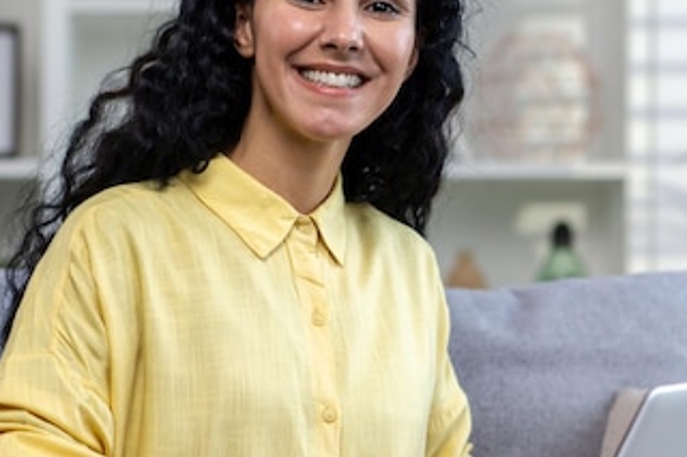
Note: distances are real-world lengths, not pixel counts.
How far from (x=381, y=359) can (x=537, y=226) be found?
6.95 ft

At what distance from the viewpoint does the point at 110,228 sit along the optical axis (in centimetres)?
169

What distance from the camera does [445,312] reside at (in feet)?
6.57

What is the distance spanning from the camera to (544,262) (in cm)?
372

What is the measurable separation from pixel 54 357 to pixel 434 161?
0.57m

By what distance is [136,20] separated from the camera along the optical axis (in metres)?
3.77

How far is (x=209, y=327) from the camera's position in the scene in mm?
1693

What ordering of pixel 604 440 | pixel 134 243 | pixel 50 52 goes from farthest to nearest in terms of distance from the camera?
pixel 50 52, pixel 604 440, pixel 134 243

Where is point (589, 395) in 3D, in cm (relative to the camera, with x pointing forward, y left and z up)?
(217, -29, -20)

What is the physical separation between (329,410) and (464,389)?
1.46 ft

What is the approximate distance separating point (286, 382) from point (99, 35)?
2.30m

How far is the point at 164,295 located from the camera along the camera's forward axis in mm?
1682

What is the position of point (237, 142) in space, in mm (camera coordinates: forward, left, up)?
(1860, 105, 85)

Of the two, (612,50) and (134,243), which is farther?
(612,50)

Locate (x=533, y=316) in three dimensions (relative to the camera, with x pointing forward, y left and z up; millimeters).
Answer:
(2220, -227, -105)

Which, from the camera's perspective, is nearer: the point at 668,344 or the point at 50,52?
the point at 668,344

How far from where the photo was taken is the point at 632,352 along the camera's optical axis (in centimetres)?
220

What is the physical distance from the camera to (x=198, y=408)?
1.67 m

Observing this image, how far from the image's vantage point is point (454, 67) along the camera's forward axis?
198cm

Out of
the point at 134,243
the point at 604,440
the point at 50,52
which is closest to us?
the point at 134,243

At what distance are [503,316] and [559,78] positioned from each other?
160 centimetres

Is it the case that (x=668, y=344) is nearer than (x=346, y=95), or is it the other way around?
(x=346, y=95)

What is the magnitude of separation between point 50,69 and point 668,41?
1.21 meters
